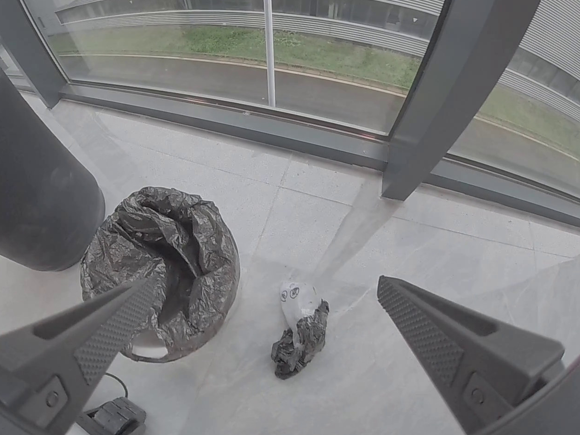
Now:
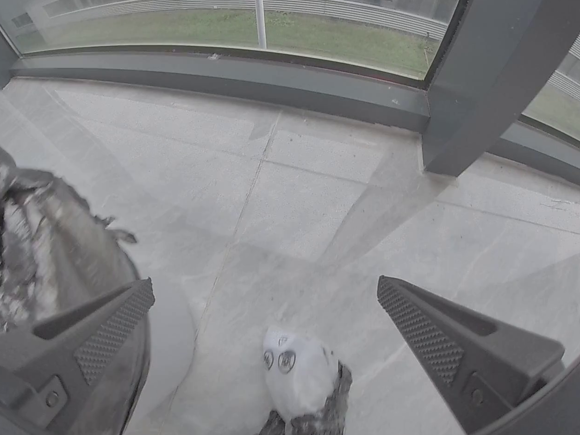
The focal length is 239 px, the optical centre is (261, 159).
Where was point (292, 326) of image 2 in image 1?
[297, 279]
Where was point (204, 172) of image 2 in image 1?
[243, 193]
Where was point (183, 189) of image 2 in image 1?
[230, 203]
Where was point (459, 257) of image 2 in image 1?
[400, 251]
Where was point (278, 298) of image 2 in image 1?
[288, 267]
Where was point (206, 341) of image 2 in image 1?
[247, 291]
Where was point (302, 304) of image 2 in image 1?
[302, 270]
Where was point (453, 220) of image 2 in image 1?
[398, 228]
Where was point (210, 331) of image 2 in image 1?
[249, 285]
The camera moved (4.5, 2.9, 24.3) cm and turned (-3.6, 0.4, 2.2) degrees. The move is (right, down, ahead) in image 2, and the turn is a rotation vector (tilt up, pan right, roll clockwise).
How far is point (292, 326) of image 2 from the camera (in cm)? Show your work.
Same point in image 1: (297, 279)
Lens distortion: too large to triangulate
Depth ~ 25.5 cm
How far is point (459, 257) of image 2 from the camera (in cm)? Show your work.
Same point in image 1: (400, 251)
Lens distortion: too large to triangulate
Depth ~ 27.1 cm
